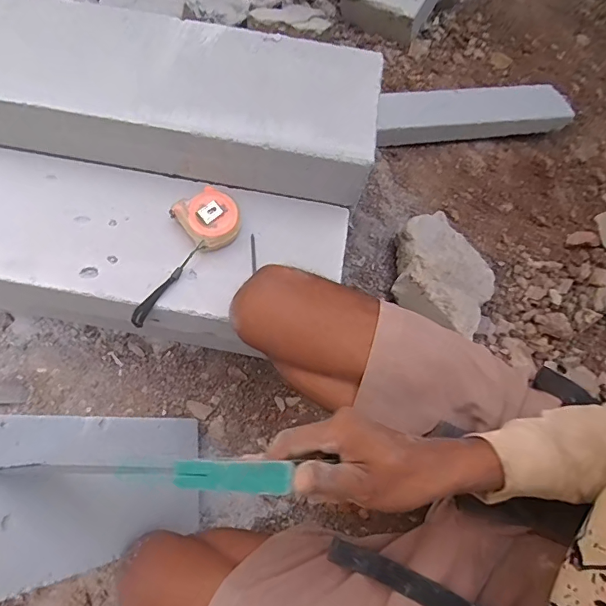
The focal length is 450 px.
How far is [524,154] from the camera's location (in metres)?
1.071

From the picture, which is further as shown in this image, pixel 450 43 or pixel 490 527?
pixel 450 43

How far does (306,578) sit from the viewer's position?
434 mm

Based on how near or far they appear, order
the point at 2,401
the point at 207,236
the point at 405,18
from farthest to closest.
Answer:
the point at 405,18 → the point at 2,401 → the point at 207,236

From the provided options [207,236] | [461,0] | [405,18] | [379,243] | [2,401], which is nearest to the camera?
[207,236]

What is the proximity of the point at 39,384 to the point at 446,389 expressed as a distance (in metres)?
0.617

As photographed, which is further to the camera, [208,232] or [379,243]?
[379,243]

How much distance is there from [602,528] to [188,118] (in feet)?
1.898

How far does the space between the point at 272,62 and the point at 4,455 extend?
0.562 metres

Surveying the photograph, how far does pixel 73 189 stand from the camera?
613mm

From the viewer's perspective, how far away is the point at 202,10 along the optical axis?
41.34 inches

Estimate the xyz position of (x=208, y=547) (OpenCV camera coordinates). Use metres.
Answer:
(-0.103, 0.263, 0.476)

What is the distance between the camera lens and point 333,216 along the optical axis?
0.649 m

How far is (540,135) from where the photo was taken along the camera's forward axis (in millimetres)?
1081

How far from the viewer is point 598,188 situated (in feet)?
3.617

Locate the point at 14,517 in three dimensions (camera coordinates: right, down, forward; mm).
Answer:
(-257, 191, 381)

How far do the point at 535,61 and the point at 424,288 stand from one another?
2.676ft

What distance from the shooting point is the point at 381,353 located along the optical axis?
1.479ft

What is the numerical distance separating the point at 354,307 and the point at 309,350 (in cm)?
6.4

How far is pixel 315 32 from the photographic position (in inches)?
38.38

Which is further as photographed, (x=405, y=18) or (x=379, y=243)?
(x=405, y=18)

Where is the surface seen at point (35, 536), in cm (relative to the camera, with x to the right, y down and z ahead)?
(-24.8, 21.6, 39.8)

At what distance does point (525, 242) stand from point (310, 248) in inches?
25.02
